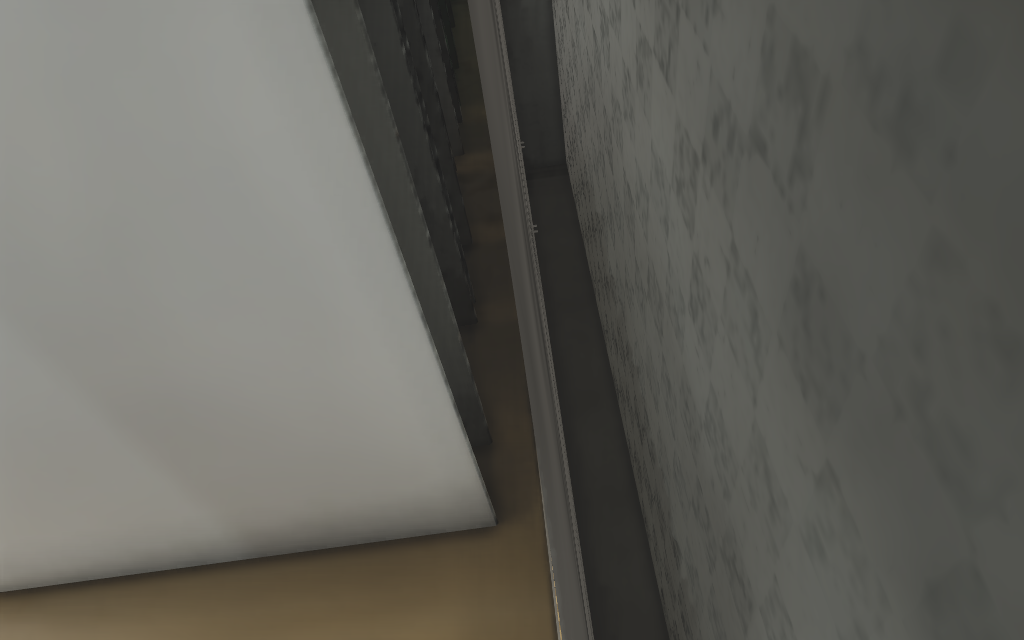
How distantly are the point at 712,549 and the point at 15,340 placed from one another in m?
1.031

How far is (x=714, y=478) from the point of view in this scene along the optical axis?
0.947 metres

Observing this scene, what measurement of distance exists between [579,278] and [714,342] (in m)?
1.893

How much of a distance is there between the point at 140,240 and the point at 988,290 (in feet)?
1.103

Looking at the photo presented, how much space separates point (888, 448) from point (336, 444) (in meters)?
0.360

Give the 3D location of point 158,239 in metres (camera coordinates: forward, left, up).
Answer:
(0.148, 0.077, 0.018)

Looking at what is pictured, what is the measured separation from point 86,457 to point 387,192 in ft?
0.417

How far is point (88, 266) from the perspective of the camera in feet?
0.499

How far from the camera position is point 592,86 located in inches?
67.18

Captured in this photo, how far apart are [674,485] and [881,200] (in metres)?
1.023

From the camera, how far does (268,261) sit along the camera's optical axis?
155 millimetres

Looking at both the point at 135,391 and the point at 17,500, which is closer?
the point at 135,391

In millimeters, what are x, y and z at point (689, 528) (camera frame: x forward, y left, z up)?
(1223, -321, -377)

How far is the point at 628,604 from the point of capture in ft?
6.192

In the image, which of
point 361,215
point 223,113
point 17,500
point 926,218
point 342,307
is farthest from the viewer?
point 926,218

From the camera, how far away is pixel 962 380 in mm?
335

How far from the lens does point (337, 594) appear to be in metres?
0.263

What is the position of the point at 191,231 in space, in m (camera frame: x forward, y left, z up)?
(0.147, 0.070, 0.019)

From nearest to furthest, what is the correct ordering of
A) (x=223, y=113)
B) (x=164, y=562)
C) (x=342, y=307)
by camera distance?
(x=223, y=113) < (x=342, y=307) < (x=164, y=562)

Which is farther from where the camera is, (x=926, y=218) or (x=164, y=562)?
(x=926, y=218)

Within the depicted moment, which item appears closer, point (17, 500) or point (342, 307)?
point (342, 307)

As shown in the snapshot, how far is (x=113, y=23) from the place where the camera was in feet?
0.369

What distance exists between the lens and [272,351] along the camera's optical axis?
179 millimetres
